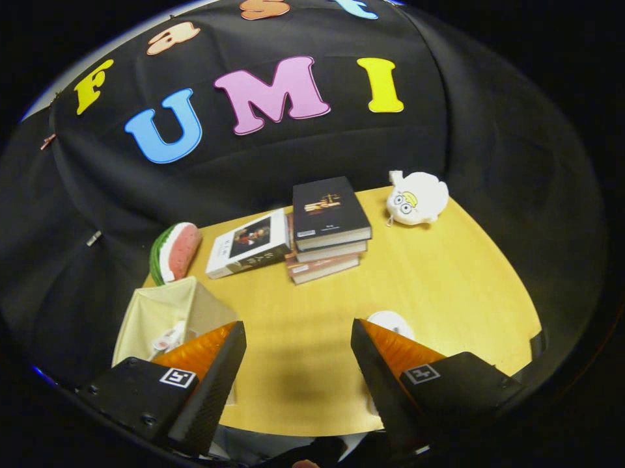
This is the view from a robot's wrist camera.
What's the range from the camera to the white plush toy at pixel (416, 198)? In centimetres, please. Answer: It's about 51.4 centimetres away.
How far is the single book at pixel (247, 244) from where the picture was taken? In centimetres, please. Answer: Estimated at 56.3 centimetres.
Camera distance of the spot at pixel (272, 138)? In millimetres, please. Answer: Looks like 698 millimetres.
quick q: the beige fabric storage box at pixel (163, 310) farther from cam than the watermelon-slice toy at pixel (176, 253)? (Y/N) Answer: N
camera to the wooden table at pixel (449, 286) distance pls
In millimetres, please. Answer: The depth is 383 millimetres.
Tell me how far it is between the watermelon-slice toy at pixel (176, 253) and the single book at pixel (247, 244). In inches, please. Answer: About 9.8 inches apart.
